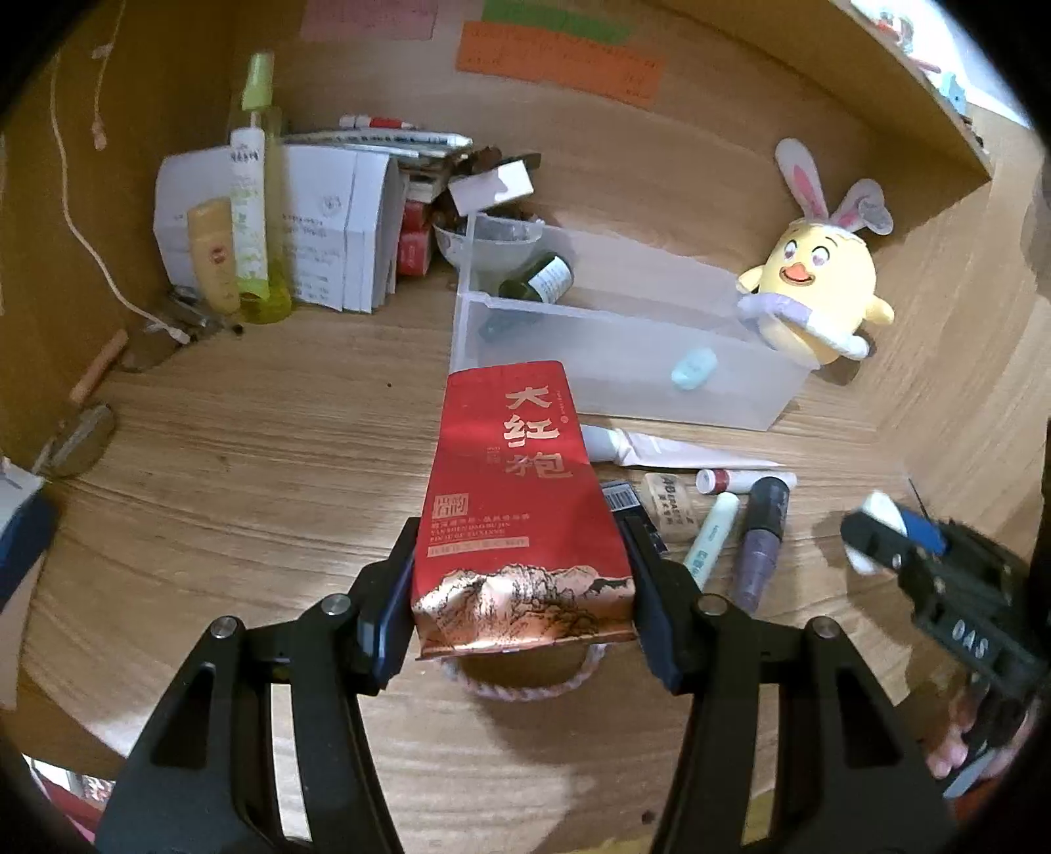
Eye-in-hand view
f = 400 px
A gripper closing on the red packet near [519, 550] needs an opening of about 2.0 inches.
The actual distance between the tube near [607, 446] and the yellow-green bottle near [271, 313] is close to 10.8 inches.
